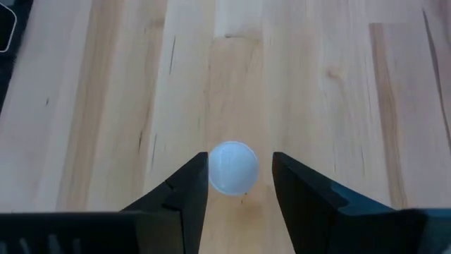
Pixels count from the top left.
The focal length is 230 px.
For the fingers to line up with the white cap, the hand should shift 0.6 cm to the left.
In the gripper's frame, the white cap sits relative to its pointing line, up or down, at 0.4 cm down.
